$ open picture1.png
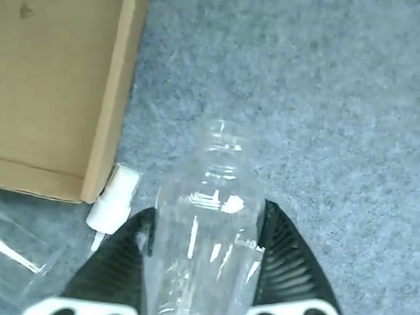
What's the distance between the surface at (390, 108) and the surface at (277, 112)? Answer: ~3.0 inches
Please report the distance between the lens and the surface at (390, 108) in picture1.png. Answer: ~7.9 inches
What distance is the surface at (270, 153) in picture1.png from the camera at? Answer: ~7.9 inches
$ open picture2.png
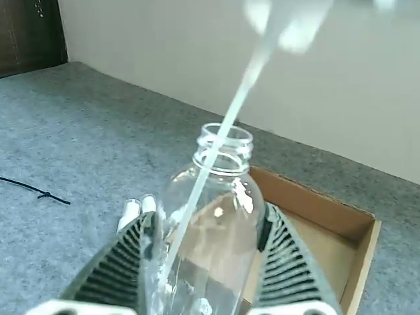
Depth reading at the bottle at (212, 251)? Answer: ~4.4 inches
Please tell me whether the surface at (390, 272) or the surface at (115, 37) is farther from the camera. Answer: the surface at (115, 37)
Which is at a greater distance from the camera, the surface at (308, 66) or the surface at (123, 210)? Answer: the surface at (308, 66)
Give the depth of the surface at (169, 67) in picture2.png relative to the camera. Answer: ~22.3 inches
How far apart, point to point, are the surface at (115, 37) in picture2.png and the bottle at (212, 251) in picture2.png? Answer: ~23.4 inches
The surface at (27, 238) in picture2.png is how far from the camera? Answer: ~11.7 inches
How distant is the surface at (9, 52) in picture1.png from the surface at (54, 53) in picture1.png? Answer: ~1.1 inches
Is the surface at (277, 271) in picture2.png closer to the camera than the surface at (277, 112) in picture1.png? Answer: yes
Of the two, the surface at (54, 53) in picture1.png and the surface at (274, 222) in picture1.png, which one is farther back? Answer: the surface at (54, 53) in picture1.png
